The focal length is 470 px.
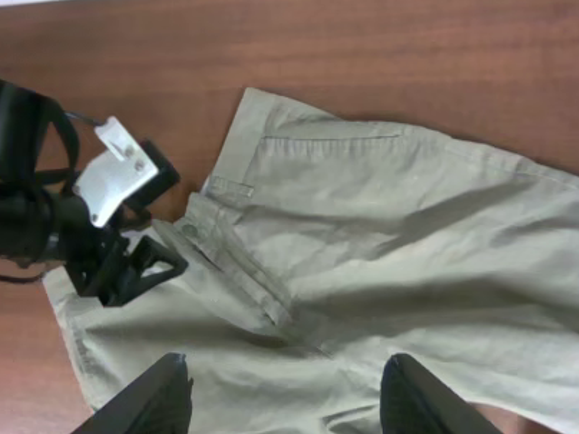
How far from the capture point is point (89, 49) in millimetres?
616

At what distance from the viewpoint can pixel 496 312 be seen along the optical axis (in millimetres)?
402

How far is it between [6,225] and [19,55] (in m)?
0.46

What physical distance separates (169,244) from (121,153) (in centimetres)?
14.6

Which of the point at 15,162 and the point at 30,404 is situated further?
the point at 30,404

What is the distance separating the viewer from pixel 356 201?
1.595 feet

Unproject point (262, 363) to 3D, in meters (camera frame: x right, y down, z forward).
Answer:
(-0.025, 0.140, 0.449)

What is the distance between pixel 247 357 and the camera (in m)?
0.45

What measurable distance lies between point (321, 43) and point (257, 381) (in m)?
0.38

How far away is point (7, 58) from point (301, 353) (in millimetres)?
580

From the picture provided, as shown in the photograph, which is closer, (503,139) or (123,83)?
(503,139)

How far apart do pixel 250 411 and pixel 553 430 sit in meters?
0.27

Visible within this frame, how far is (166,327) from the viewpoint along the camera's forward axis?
0.49 meters

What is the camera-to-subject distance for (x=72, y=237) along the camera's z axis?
0.35 m

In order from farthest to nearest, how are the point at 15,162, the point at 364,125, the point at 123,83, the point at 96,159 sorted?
the point at 123,83 > the point at 364,125 > the point at 96,159 > the point at 15,162

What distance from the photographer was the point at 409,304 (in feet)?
1.42

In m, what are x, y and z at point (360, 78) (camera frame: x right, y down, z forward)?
(0.080, -0.157, 0.521)

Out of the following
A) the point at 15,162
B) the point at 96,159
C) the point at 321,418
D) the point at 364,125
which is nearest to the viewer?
the point at 15,162

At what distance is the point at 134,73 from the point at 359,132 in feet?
1.01

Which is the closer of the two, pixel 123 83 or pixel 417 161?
pixel 417 161

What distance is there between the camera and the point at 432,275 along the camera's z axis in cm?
44.8

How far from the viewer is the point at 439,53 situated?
508mm

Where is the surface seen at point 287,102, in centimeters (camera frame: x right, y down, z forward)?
(-0.2, -13.2, 53.1)
